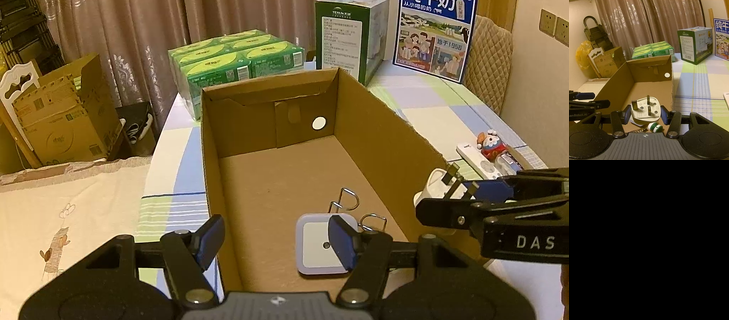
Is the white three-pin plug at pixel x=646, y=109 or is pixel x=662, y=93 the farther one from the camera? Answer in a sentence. Pixel x=662, y=93 is farther.
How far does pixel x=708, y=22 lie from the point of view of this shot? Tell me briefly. Approximately 816 millimetres.
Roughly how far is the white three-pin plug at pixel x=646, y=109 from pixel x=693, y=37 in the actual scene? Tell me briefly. 456 millimetres
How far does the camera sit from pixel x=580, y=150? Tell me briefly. About 29 millimetres from the camera.
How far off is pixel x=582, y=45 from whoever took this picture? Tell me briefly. Estimated at 1164 millimetres.
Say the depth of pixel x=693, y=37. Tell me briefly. Estimated at 404 millimetres.
